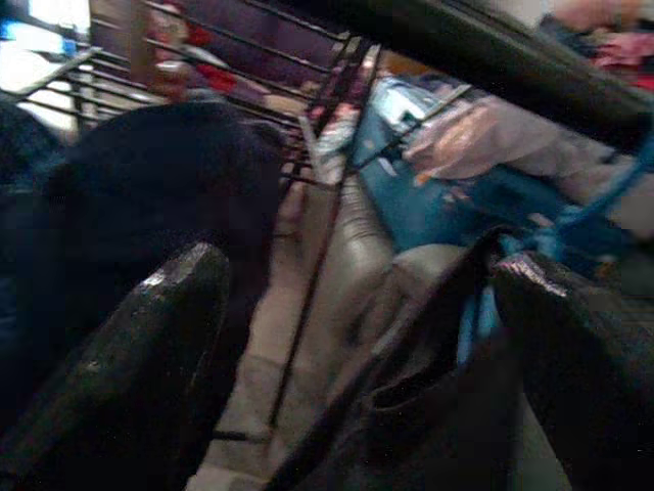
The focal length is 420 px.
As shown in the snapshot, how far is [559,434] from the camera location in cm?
7.7

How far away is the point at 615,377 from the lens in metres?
0.061

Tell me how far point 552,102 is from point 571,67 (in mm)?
14

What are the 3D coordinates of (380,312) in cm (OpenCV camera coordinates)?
(10.0, 13.9, 79.1)

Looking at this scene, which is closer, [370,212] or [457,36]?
[457,36]

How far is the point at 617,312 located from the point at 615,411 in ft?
0.053

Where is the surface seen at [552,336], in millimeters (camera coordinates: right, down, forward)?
(41, 18, 76)

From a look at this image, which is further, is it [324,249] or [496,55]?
[324,249]

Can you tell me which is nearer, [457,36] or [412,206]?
[457,36]

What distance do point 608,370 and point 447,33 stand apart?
12.6 cm

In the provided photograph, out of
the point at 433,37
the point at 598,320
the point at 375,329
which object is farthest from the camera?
the point at 375,329

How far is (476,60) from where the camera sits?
15.5cm

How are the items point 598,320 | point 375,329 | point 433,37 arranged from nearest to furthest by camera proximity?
point 598,320 < point 433,37 < point 375,329

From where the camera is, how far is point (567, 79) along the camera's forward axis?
0.547 ft

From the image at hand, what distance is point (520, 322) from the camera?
89mm

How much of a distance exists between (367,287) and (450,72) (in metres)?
0.671

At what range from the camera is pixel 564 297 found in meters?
0.074

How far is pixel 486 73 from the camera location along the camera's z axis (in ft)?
0.525

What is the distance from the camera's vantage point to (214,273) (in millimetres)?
90

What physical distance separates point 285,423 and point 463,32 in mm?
944

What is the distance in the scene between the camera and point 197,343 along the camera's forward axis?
81 mm

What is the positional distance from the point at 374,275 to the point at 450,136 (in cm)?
30.3

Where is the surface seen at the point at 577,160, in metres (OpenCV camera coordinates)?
(0.454, -0.145, 0.750)
